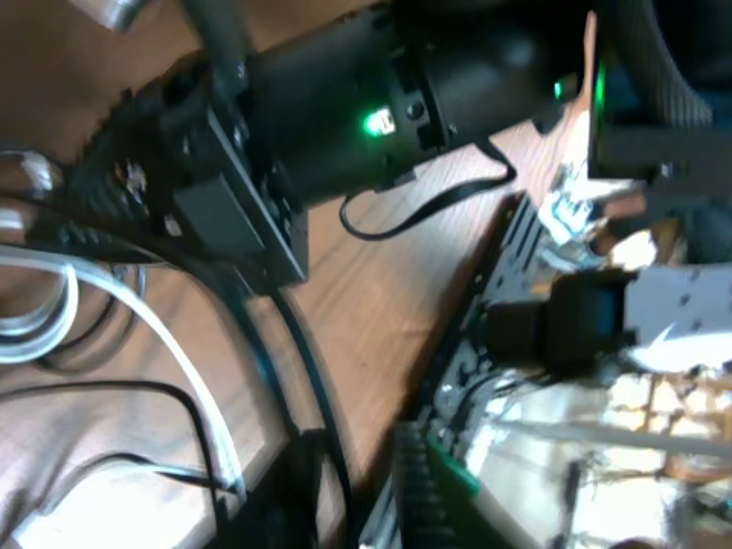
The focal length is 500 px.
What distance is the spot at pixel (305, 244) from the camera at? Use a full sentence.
The spot at pixel (305, 244) sits 17.9 cm from the camera.

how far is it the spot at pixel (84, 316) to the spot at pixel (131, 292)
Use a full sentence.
The segment joining the spot at pixel (84, 316) and the spot at pixel (131, 292) has a length of 2.7 cm.

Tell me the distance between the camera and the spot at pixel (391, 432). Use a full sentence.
The spot at pixel (391, 432) lies at roughly 40.9 cm from the camera.

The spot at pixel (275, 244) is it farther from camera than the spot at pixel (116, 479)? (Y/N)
N

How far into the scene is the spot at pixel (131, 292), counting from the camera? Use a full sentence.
Judging by eye, the spot at pixel (131, 292) is 27.3 cm from the camera.

